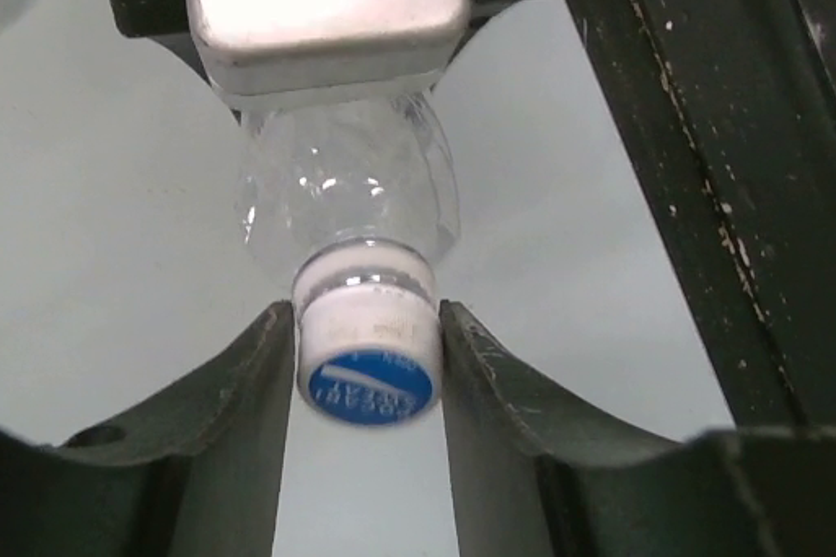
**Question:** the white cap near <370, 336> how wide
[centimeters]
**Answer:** Roughly 2.8 centimeters.

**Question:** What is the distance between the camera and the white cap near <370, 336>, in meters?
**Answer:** Roughly 0.124 meters.

